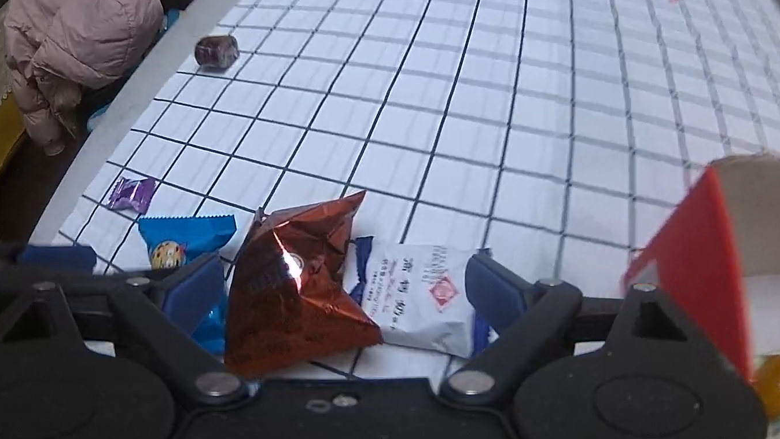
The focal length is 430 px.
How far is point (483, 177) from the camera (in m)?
0.271
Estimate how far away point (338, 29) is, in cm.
39.5
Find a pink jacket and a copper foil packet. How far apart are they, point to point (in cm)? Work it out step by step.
Pink jacket: pixel (87, 16), depth ≈ 76.0 cm
Copper foil packet: pixel (289, 309), depth ≈ 19.5 cm
Difference across the image ≈ 64.7 cm
Depth difference = 76.0 − 19.5 = 56.5 cm
Distance = √(difference across the image² + depth difference²) = √(64.7² + 56.5²) = 85.9 cm
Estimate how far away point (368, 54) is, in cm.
36.5
